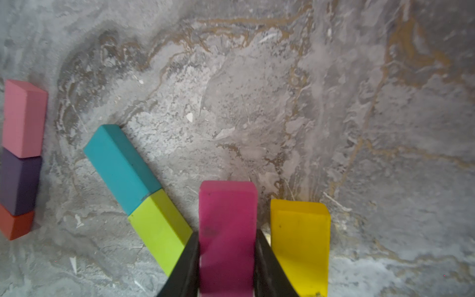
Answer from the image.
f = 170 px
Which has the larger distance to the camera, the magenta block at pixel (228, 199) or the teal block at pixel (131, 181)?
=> the teal block
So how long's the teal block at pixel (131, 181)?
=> 5.9 centimeters or so.
